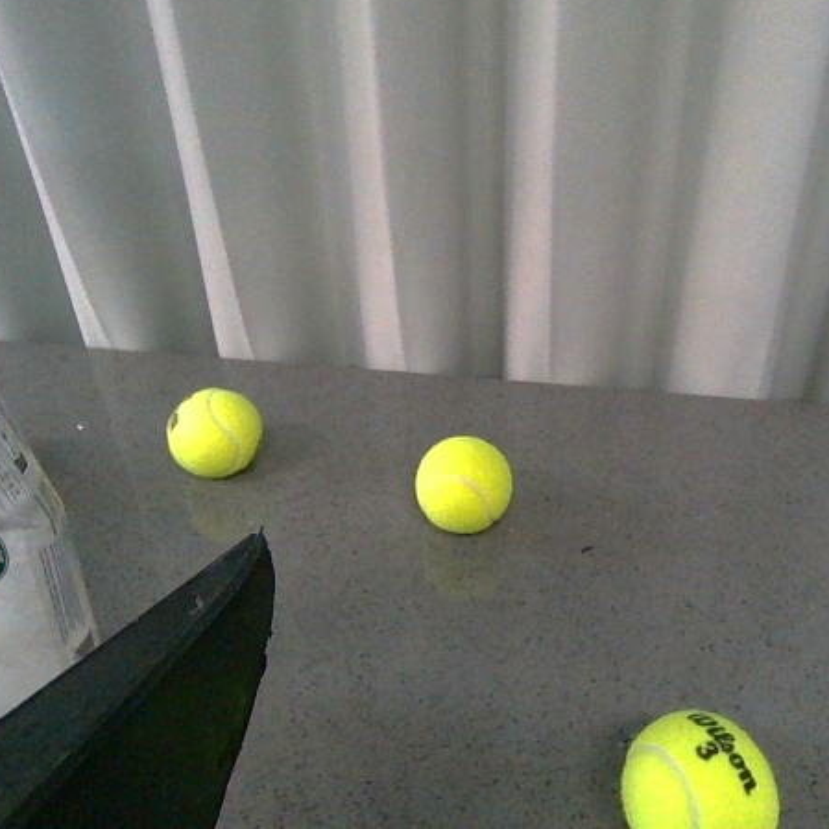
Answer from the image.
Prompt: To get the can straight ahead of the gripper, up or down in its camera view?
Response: Down, in the camera frame.

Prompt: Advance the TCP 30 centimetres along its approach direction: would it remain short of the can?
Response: Nope

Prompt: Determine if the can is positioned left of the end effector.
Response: Yep

